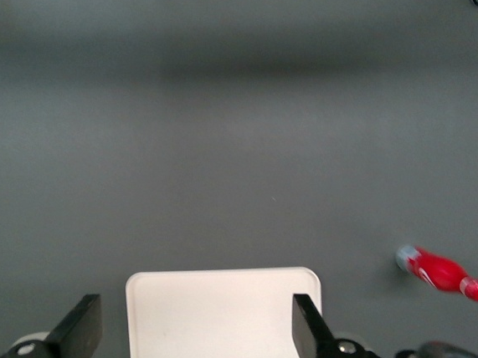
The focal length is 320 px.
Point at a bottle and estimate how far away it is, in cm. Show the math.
Pixel: (439, 272)
Edges: (432, 285), (446, 258)
Apparent span = sqrt((446 - 432)^2 + (285 - 258)^2) = 30 px
Actual span ≈ 4.8 cm
Distance from the camera = focal length * actual span / apparent span = 320 * 4.8 / 30 = 51.2 cm
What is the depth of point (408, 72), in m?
0.60
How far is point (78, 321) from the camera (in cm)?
11.7
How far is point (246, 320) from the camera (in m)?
0.63
